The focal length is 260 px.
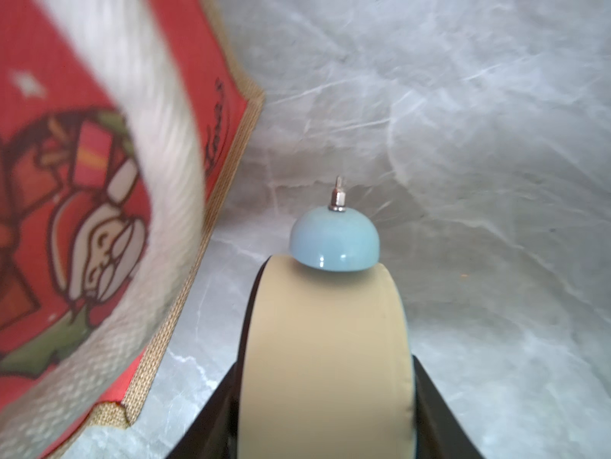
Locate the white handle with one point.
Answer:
[143, 100]

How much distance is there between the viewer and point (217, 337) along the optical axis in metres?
0.19

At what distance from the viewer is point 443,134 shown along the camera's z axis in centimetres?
19.7

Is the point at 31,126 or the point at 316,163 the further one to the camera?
the point at 316,163

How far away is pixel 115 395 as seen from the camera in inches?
7.13

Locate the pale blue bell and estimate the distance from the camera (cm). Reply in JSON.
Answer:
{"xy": [334, 240], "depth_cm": 8.3}

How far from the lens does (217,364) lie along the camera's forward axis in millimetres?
185

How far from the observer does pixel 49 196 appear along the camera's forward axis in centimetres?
7.1

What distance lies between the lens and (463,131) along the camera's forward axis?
0.644ft

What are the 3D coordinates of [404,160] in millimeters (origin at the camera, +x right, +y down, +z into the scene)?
(76, -49, 197)

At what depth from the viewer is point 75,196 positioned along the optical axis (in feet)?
0.26

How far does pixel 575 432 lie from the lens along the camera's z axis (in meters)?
0.16

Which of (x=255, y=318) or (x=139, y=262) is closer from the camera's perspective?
(x=255, y=318)

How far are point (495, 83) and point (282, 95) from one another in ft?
0.56

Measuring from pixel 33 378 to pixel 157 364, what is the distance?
0.11 metres

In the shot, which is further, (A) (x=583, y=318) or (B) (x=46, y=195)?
(A) (x=583, y=318)

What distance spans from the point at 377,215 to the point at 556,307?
13.2 cm

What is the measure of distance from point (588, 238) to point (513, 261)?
5.4cm

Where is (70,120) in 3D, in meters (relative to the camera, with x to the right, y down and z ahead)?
(-0.065, -0.028, 0.072)

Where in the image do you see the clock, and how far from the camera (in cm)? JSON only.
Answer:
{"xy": [325, 337], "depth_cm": 7.4}
